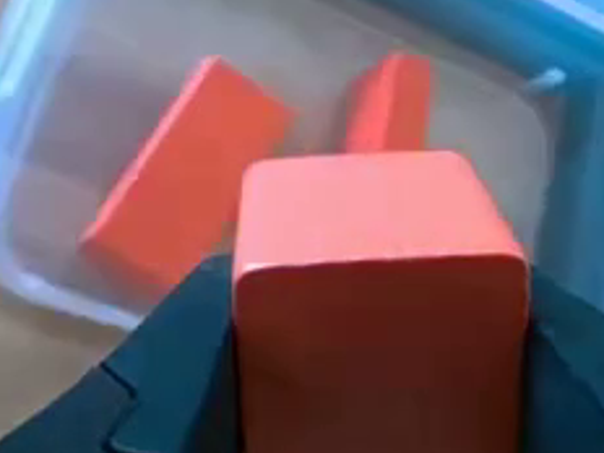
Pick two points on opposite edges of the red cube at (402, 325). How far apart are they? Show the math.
Real size ≈ 2.9 cm
Opposite edges: (235, 325), (527, 325)
Apparent size = 527 − 235 = 292 px
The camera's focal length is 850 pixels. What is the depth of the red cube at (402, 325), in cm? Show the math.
Distance = focal length × real size ÷ apparent size = 850 × 2.9 ÷ 292 = 8.4 cm
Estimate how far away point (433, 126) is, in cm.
30.0
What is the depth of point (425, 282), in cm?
8.4
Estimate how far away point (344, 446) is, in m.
0.089
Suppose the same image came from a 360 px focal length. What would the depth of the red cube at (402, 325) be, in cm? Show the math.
Distance = focal length × real size ÷ apparent size = 360 × 2.9 ÷ 292 = 3.6 cm
